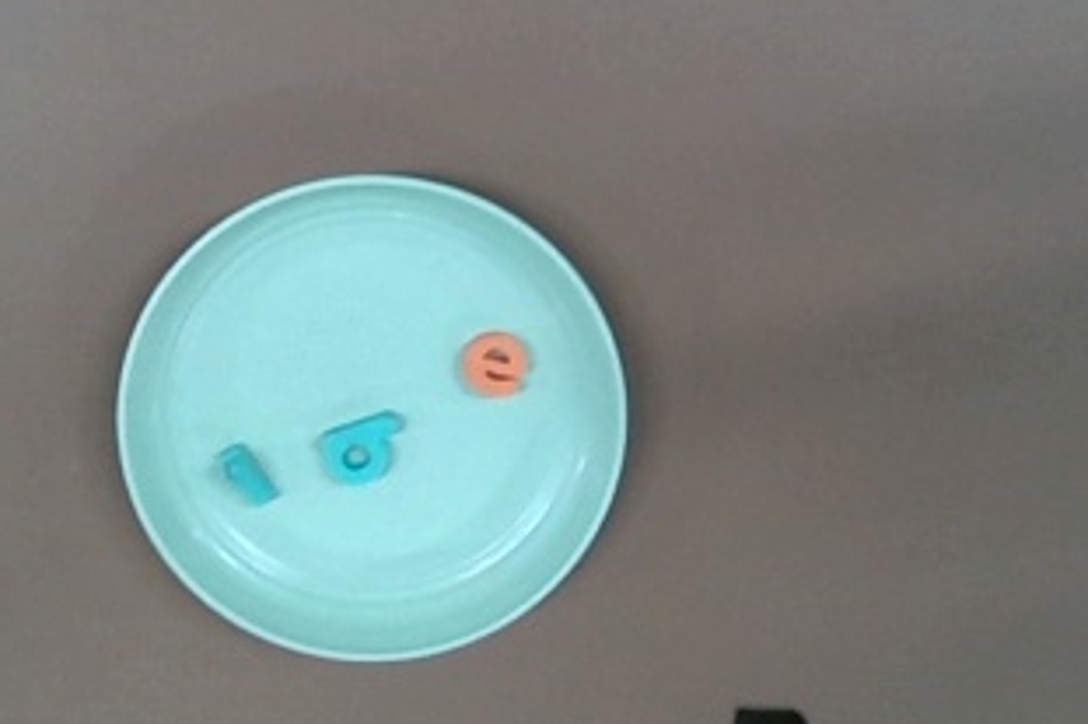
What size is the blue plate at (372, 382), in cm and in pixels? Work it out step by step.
Actual size ≈ 19.8 cm
Edge pixels: (120, 417), (624, 417)
Size in the image = 624 - 120 = 504 px
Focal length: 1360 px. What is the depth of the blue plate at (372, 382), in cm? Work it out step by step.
Distance from the camera = focal length * actual size / size in the image = 1360 * 19.8 / 504 = 53.4 cm
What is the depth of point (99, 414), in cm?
55.0
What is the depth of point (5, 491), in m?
0.56
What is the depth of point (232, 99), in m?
0.53
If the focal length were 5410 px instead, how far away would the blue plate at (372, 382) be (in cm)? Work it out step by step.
Distance from the camera = focal length * actual size / size in the image = 5410 * 19.8 / 504 = 212.5 cm
